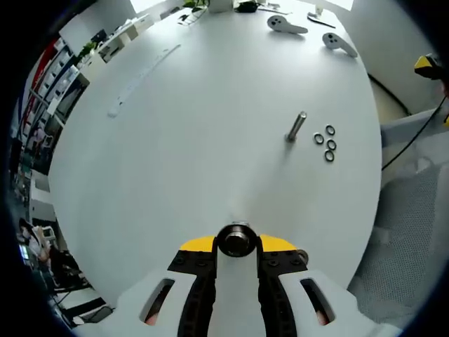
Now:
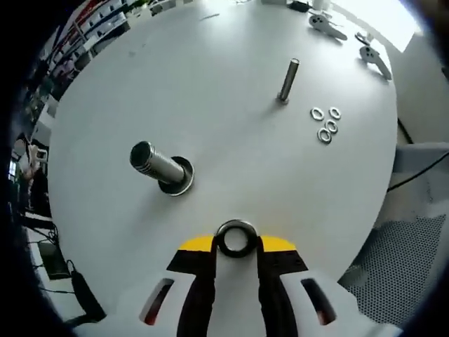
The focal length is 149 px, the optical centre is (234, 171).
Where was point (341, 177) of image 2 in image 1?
[347, 182]
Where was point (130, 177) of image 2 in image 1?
hidden
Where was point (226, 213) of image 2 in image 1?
hidden
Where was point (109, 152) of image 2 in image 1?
[153, 231]
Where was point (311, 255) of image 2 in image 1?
[343, 241]
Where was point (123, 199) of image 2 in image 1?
hidden
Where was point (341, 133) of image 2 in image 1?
[338, 146]
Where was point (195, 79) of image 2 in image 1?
[206, 138]
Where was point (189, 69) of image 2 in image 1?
[191, 126]
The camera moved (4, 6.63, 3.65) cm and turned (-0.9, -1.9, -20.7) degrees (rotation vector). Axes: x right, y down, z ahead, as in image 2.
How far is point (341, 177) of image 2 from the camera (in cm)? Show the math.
In image 1: (347, 182)
Lens distortion: too large to triangulate
Depth ~ 13.4 cm
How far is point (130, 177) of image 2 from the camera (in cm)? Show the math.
In image 1: hidden, so can't triangulate
Depth ~ 14.1 cm
